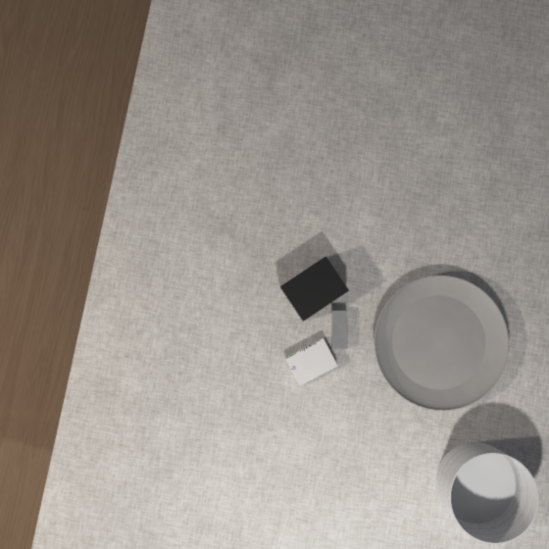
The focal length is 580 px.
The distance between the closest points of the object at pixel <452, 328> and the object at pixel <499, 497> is 6 cm.
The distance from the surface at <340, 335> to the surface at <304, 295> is 9 cm.
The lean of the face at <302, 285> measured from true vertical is 90 deg.
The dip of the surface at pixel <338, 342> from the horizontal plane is 0 deg.
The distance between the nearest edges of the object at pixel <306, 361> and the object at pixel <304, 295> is 4 cm.
